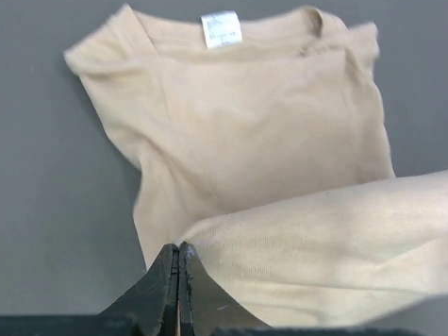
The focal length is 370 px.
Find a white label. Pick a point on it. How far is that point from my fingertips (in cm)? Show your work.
Where the fingertips would meet: at (178, 253), depth: about 14.9 cm
White label: at (221, 25), depth: about 29.9 cm
Ahead = object depth - fingertip depth = 29.9 - 14.9 = 15.0 cm
Right of the fingertips: about 3.6 cm
Down from the fingertips: about -16.7 cm
Total distance = sqrt(ahead^2 + right^2 + down^2) = sqrt(15.0^2 + 3.6^2 + (-16.7)^2) = 22.7 cm
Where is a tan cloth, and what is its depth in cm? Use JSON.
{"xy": [269, 120], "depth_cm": 29.3}
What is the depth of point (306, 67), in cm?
30.6
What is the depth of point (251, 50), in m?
0.297
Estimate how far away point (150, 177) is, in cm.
27.5
